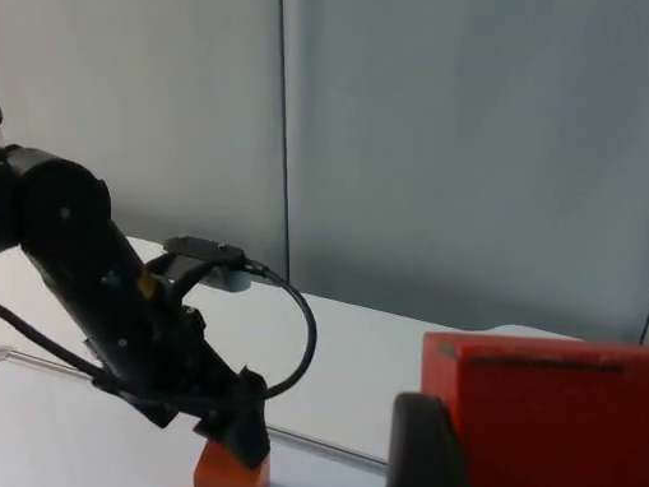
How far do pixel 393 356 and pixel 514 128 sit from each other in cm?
25.1

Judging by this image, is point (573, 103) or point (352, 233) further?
point (352, 233)

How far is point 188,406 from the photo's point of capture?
504 mm

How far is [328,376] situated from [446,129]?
0.267 metres

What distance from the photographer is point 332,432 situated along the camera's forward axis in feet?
2.270

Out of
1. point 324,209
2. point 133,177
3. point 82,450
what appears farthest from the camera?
point 133,177

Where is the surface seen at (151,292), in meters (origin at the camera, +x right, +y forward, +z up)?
(-0.110, 0.490, -0.031)

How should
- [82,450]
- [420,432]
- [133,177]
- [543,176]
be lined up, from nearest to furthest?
[420,432]
[82,450]
[543,176]
[133,177]

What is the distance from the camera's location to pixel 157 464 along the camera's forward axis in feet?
2.144

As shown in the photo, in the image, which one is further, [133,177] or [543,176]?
[133,177]

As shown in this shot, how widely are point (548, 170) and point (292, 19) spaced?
0.285m

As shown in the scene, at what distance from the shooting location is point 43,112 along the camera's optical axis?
948 mm

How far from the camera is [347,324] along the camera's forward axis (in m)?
0.818

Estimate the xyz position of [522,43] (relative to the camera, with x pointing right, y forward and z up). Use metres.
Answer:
(0.173, 0.687, 0.175)

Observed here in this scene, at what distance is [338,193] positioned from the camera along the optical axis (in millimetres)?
850

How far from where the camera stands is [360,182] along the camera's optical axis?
83.2 centimetres

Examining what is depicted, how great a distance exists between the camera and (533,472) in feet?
0.339

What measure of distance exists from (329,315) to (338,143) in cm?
18.3

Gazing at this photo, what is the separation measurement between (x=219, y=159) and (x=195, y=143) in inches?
1.32

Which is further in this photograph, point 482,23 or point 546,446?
point 482,23

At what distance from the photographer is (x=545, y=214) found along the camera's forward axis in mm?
777

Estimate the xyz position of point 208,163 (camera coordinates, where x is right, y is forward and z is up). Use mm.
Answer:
(-134, 896, 92)

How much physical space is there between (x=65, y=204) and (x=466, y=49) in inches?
16.50
